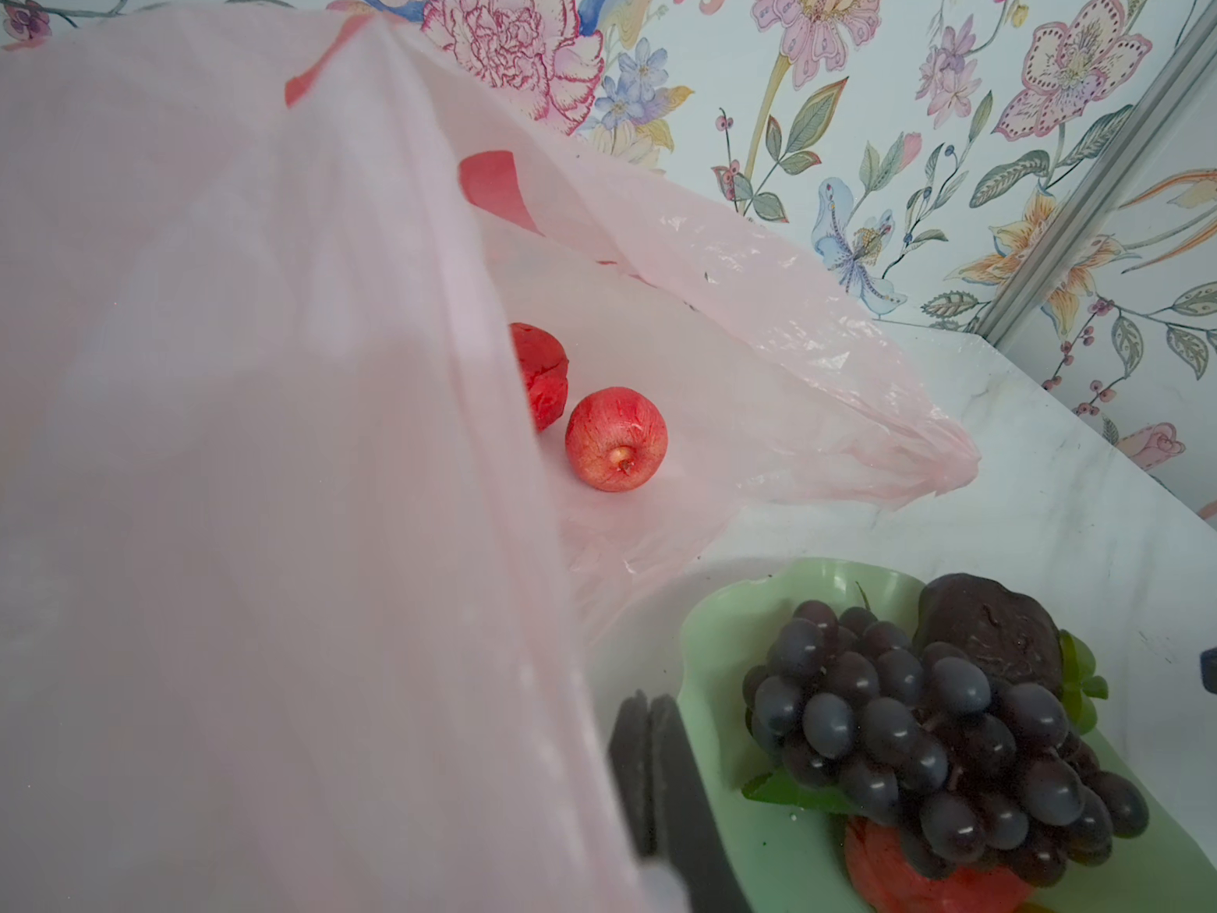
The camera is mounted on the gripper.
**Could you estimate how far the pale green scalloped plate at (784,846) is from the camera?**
around 219 millimeters

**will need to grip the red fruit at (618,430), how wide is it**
around 60 millimeters

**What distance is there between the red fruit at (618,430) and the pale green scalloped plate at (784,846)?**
around 197 millimeters

